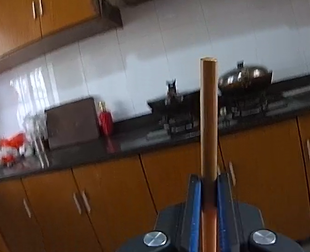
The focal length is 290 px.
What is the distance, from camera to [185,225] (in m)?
0.085

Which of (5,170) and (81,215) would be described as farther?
(5,170)

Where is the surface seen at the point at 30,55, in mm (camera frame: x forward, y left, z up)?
(1831, 891, 470)

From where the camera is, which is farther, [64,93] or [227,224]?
[64,93]

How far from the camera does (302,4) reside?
1.543 meters

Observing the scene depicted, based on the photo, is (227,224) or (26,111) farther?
(26,111)

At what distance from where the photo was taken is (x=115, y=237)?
140.9 cm

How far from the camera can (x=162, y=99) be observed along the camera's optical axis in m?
1.427

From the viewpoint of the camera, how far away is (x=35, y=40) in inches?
61.34

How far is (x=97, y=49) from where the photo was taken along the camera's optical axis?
1860mm

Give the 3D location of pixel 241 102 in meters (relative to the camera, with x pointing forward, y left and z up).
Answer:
(1.417, -0.443, 0.121)

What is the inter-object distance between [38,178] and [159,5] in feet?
4.173

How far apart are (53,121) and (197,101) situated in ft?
3.439

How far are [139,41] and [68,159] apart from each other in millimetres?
865

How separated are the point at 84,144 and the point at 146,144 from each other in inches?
25.29

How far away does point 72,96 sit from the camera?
194.3 centimetres

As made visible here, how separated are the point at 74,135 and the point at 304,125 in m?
1.423

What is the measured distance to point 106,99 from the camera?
1.889 m

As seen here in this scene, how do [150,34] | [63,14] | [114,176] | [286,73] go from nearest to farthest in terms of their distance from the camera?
[114,176]
[63,14]
[286,73]
[150,34]

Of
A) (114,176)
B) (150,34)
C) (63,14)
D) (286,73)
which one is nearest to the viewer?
(114,176)

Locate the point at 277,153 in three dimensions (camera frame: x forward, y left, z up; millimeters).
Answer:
(1193, -547, -130)

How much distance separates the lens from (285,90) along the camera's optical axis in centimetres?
163.2

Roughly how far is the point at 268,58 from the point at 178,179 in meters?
0.962
